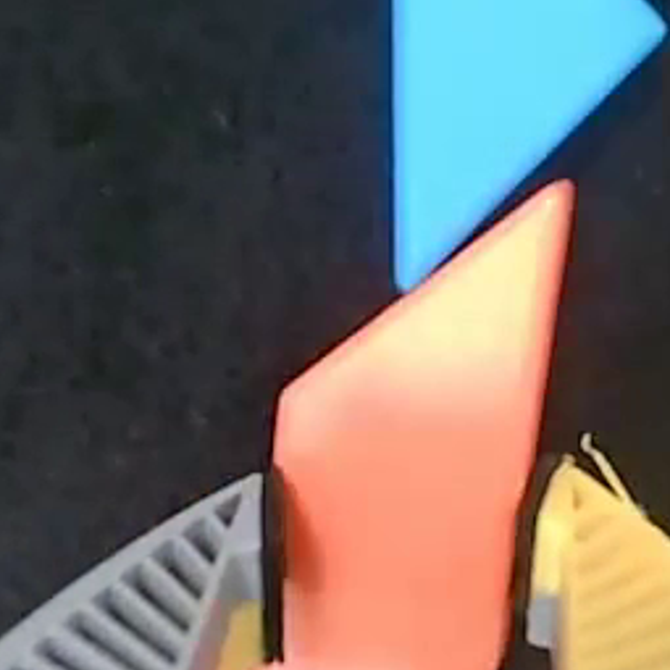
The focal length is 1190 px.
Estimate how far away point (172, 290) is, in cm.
11.5
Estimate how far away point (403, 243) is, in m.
0.111
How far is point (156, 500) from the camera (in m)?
0.119
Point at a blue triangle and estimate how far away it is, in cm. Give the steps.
Position in the image: (492, 17)
Endpoints: (393, 19), (661, 17)
Size in pixels = √((661 − 393)² + (19 − 17)²) = 268 px
Physical size ≈ 2.3 cm
Distance from the camera = focal length × physical size / size in pixels = 1190 × 2.3 / 268 = 10.2 cm
